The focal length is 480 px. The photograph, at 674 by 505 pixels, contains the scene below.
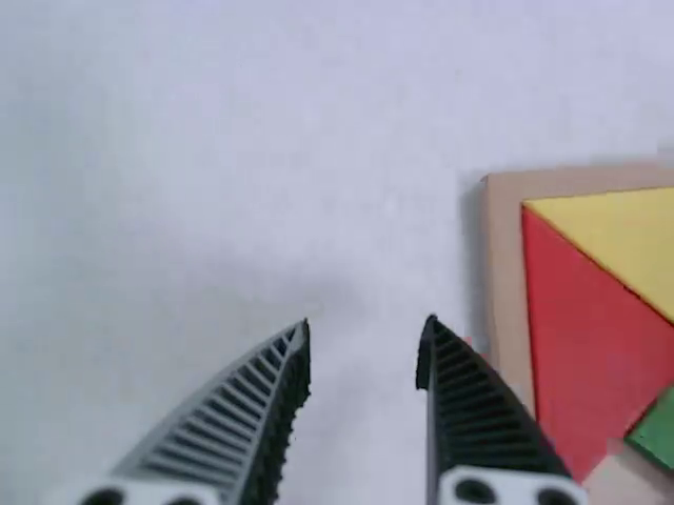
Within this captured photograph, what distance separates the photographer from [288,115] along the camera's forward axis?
0.18m

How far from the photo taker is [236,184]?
183mm

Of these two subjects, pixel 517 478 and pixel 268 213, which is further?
pixel 268 213

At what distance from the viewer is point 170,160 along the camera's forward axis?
0.608ft

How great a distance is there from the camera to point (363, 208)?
0.592ft

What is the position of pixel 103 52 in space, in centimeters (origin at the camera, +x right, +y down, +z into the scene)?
(-8.7, -7.6, 18.8)

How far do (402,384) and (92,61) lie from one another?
17.2cm

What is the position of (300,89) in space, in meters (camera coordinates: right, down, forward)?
(-0.010, -0.060, 0.183)

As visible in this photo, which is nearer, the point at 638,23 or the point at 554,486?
the point at 554,486

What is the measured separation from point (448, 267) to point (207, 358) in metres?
0.10

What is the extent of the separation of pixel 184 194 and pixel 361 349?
3.52 inches

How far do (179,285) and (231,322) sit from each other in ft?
0.08

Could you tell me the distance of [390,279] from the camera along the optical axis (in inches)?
7.03

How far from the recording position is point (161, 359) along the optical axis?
0.18 meters

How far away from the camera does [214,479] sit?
3.29 inches

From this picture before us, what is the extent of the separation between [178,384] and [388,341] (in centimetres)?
8.0

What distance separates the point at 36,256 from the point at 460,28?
0.603 feet

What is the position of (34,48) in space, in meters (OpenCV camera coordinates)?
(-0.116, -0.078, 0.190)

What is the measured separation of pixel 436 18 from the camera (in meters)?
0.18

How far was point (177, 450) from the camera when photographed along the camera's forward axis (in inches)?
3.44
